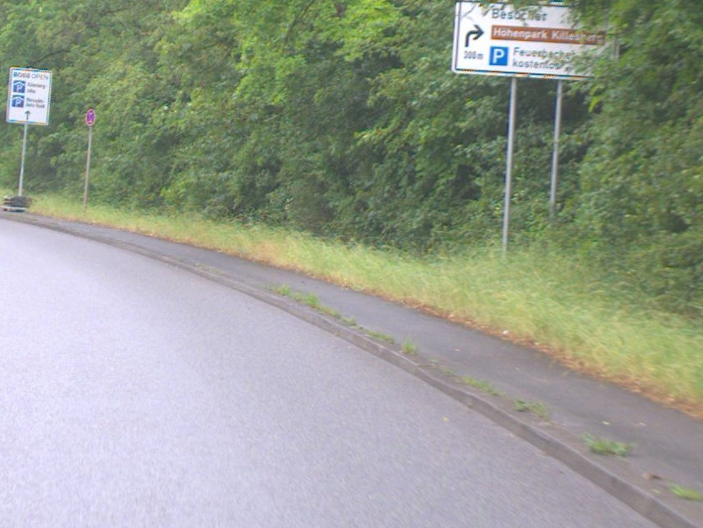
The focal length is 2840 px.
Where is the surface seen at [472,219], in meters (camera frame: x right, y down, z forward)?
(1.83, -0.67, 43.20)

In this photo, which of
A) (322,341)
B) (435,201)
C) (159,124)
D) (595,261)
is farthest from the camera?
(159,124)

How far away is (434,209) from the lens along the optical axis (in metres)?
44.2

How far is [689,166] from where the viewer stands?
2774 centimetres

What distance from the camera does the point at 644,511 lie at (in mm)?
13117

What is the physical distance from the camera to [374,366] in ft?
75.3

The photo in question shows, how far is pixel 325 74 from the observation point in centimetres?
4707

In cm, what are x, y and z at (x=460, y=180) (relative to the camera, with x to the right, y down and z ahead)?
(171, -130, 4455)

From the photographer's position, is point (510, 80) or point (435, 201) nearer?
point (510, 80)

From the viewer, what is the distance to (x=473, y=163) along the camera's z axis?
1632 inches

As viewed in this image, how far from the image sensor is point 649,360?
803 inches

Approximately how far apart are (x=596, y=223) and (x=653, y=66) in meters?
3.09

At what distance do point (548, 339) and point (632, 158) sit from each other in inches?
290

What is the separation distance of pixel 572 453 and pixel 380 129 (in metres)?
30.6

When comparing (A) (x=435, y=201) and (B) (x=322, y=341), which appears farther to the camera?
(A) (x=435, y=201)

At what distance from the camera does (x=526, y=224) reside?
130 ft

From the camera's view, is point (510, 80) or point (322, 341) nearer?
point (322, 341)

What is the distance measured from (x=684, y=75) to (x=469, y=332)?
6.79 metres

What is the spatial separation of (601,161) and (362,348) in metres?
14.8

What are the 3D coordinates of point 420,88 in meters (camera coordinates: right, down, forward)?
(1.02, -2.56, 41.78)

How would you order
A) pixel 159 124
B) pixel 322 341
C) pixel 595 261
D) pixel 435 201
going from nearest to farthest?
pixel 322 341, pixel 595 261, pixel 435 201, pixel 159 124

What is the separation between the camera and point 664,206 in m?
31.6

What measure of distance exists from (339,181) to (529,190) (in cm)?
1481
